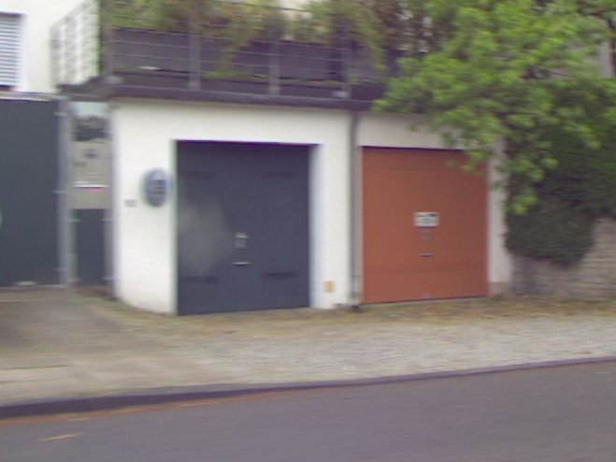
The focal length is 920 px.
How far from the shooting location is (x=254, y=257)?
12.5 m

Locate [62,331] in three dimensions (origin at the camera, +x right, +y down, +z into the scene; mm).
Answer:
(-2177, 849, 8253)

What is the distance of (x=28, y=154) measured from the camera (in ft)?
35.1

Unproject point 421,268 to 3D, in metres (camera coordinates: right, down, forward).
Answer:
(1.68, 0.54, 13.61)

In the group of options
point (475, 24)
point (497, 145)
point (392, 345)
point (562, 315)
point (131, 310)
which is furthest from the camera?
point (497, 145)

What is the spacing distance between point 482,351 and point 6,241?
5639 millimetres

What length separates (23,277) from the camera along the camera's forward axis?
35.0 ft

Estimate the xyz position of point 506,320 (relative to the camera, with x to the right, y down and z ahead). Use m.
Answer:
(2.14, 0.93, 9.93)

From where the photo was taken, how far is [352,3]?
39.8 feet

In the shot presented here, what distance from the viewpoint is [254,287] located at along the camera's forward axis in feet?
41.0

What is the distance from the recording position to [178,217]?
11915 millimetres

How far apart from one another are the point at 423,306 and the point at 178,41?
14.8 ft

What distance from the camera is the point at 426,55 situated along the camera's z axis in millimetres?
11946

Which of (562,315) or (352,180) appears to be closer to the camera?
(562,315)

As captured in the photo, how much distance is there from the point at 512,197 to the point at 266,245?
11.0 ft

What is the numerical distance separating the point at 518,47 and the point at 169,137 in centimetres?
527

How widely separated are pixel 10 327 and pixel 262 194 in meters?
4.89

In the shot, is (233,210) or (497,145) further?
(497,145)

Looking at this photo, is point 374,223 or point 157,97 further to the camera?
point 374,223

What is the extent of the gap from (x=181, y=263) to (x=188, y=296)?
16.8 inches

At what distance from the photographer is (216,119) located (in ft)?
38.8

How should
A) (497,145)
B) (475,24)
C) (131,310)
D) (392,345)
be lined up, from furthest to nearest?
(497,145) → (475,24) → (131,310) → (392,345)

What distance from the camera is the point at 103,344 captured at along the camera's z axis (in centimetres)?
766
